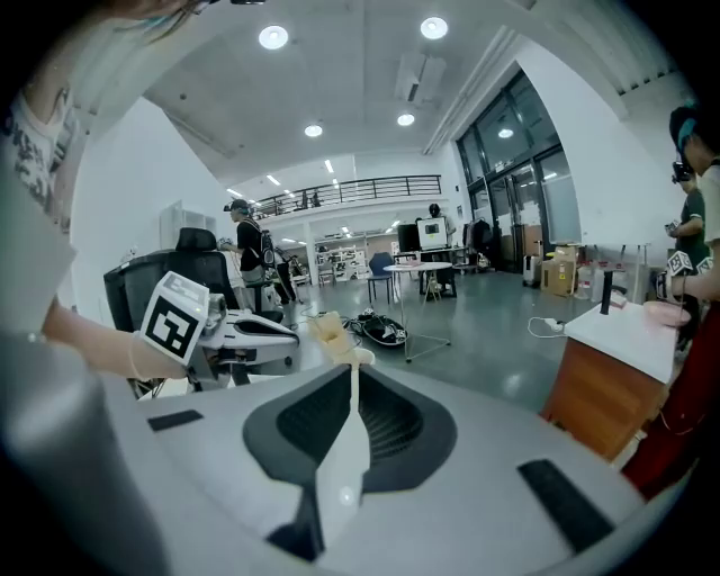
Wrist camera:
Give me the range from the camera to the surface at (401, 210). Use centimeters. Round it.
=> 583 cm.
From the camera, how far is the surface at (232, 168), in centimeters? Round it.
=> 509 cm.
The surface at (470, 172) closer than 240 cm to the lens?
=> No.
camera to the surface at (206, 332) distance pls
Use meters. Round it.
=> 0.15 m.
